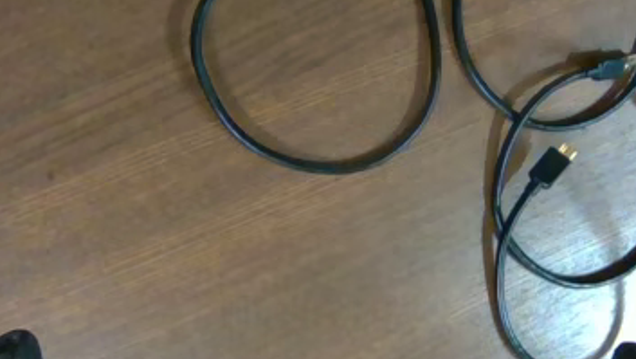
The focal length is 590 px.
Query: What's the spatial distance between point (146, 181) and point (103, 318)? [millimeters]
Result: 78 mm
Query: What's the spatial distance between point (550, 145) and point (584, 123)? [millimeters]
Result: 24 mm
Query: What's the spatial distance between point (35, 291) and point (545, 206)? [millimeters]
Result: 294 mm
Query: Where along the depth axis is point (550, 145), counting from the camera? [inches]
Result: 13.8 in
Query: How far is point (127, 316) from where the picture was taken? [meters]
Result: 0.322 m
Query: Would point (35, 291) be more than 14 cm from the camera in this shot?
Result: yes
